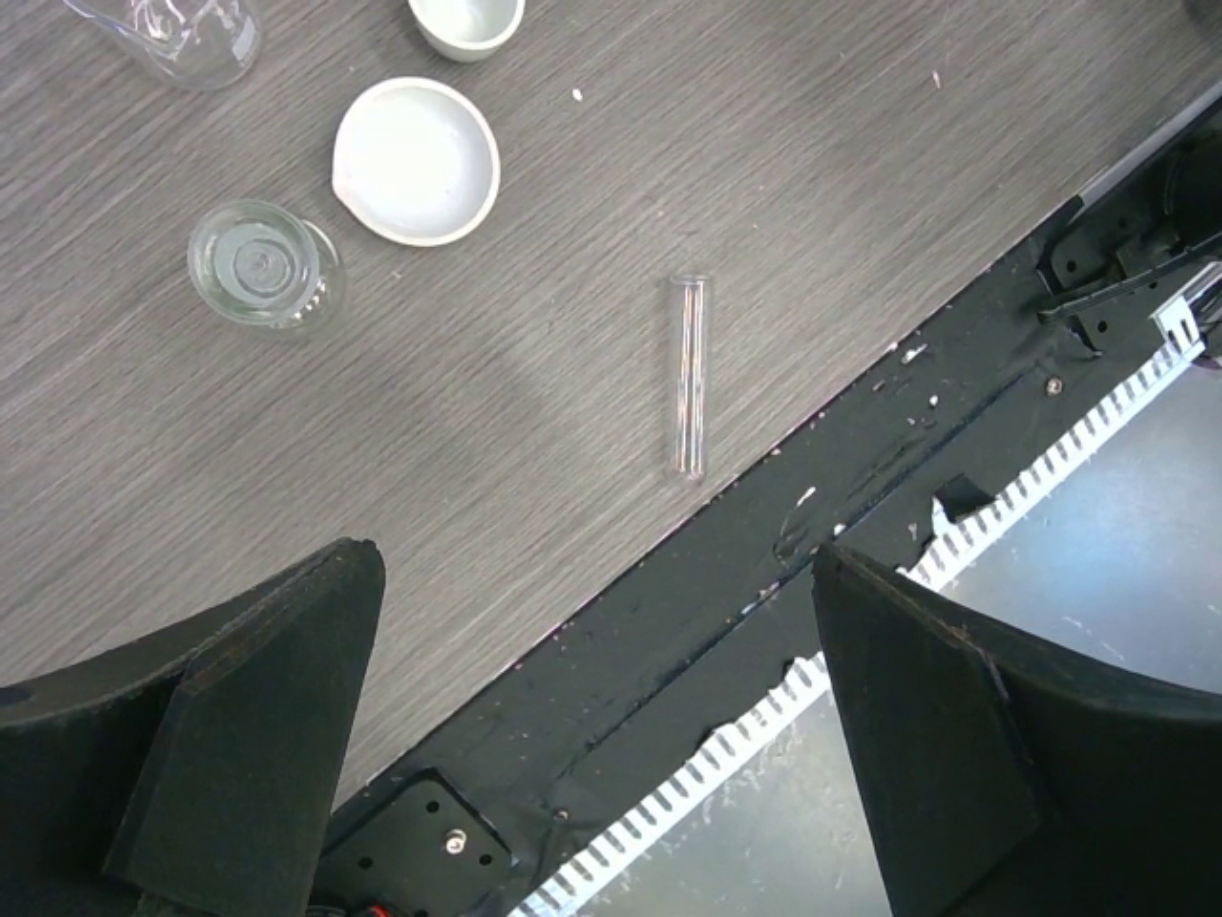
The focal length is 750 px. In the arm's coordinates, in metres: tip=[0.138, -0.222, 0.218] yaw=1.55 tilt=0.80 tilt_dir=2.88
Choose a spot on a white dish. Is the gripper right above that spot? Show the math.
White dish: pixel (417, 157)
Going straight down, the gripper lands at: (494, 455)
Offset right in the picture: about -0.032 m
Offset up in the picture: about 0.125 m
Picture right, in the arm's axes = (cos(yaw), sin(yaw)) = (cos(1.55), sin(1.55)) = (0.021, 1.000)
Picture up, in the arm's axes = (-sin(yaw), cos(yaw)) = (-1.000, 0.021)
Move = offset right * picture right + offset up * picture up = -0.032 * (0.021, 1.000) + 0.125 * (-1.000, 0.021) = (-0.126, -0.029) m
Target = tip + move = (0.138, -0.222) + (-0.126, -0.029) = (0.012, -0.251) m
Length of the move = sqrt((-0.126)^2 + (-0.029)^2) = 0.129 m
Lined up (within 0.02 m)? 0.129 >= 0.02, so no
